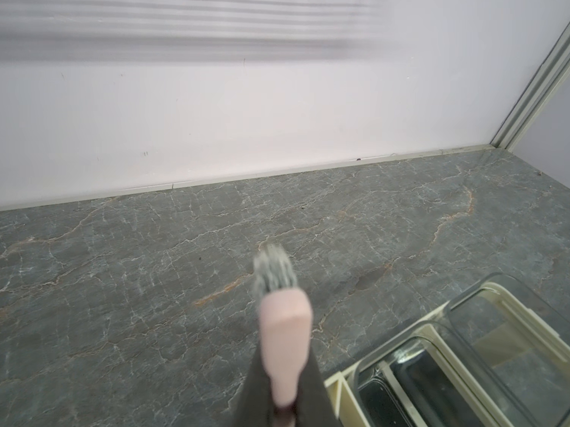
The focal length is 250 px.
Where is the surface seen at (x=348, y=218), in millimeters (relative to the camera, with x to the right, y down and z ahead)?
(95, 7, 386)

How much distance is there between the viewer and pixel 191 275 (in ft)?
0.962

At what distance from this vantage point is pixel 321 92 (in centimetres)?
41.7

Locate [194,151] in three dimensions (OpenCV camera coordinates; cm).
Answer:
(-14.7, -9.3, 40.5)

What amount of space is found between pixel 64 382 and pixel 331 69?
0.471 m

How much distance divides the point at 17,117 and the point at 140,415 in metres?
0.353

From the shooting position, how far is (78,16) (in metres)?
0.268

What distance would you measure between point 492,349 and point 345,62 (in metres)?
0.381

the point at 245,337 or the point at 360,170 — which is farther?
the point at 360,170

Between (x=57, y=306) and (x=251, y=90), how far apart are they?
0.343 meters

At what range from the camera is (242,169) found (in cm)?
45.5

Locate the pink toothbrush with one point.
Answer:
[285, 321]

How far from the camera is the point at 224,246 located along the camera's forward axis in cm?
32.7

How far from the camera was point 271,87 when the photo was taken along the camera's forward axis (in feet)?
1.261

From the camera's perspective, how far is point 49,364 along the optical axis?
0.721 ft

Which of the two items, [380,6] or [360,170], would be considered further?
[360,170]

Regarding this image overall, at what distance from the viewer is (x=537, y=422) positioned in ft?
0.468

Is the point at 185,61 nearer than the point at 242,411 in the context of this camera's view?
No
